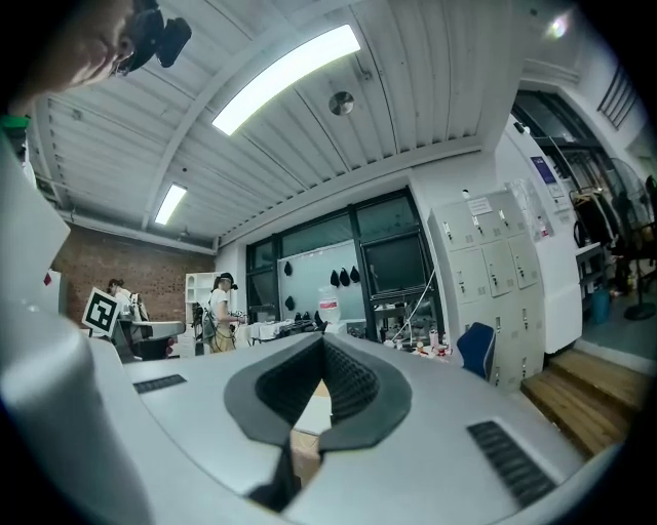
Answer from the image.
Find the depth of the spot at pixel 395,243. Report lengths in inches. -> 83.6 inches.
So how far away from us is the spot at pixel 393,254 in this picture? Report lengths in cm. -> 214.0 centimetres.
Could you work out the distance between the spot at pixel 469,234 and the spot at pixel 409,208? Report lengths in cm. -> 123.6 centimetres.
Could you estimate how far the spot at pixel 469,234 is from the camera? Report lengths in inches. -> 41.4 inches.
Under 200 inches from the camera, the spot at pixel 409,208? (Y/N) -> Y.
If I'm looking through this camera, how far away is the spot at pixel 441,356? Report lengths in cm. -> 114.2 centimetres.
